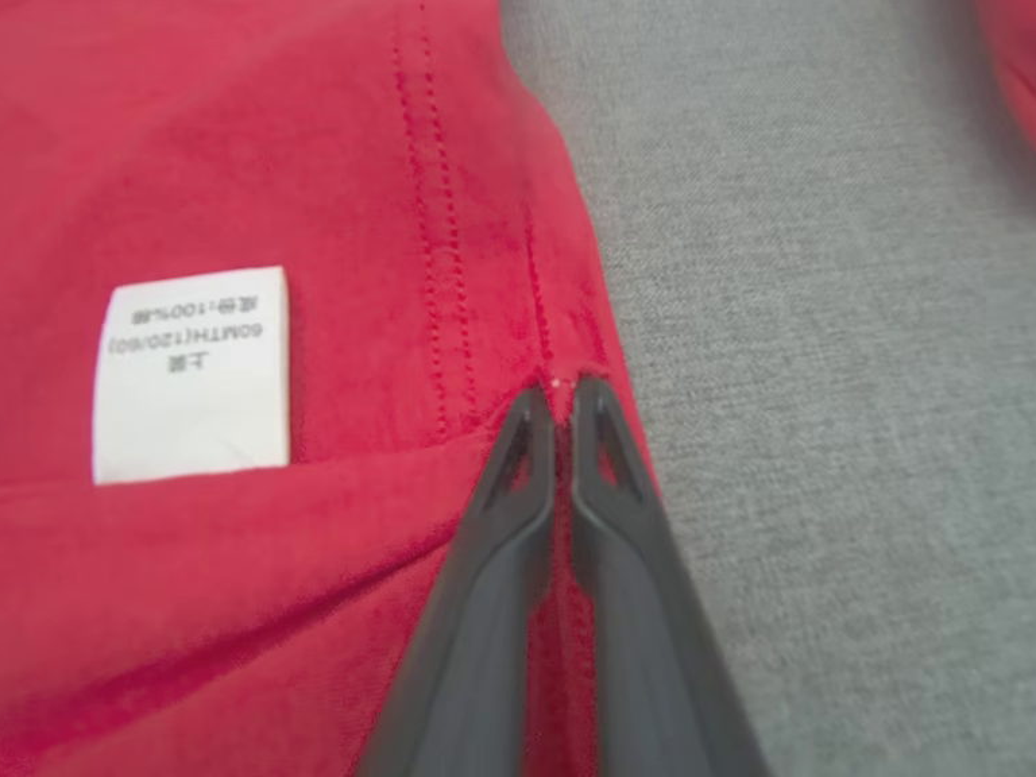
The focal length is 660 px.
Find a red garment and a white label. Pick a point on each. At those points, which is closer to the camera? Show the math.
Red garment: pixel (18, 127), depth ≈ 13.2 cm
White label: pixel (192, 381), depth ≈ 10.1 cm
Compare the depths: 10.1 < 13.2
Answer: white label
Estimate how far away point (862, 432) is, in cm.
10.3
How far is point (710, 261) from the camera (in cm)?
11.9
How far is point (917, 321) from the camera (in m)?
0.113
